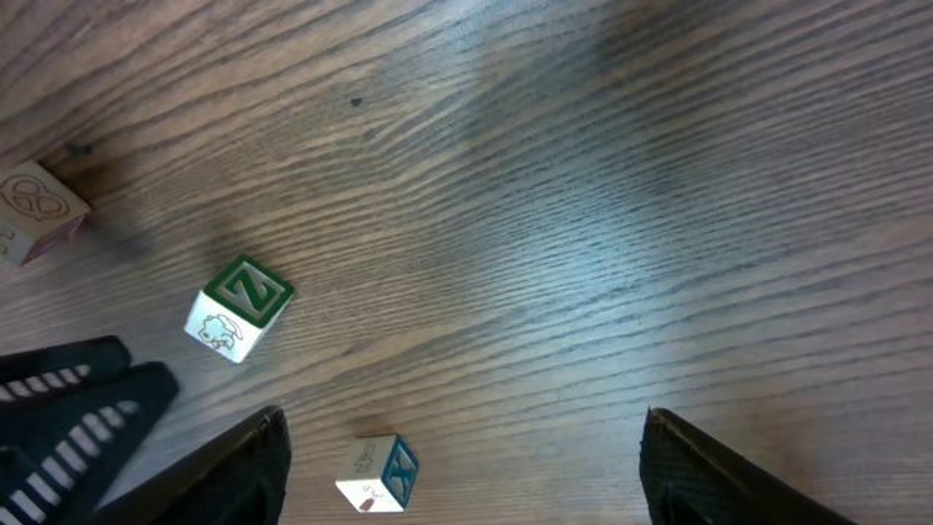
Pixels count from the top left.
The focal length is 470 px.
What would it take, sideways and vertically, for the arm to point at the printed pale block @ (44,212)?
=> 185mm left / 5mm up.
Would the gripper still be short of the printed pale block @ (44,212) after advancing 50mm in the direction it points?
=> Yes.
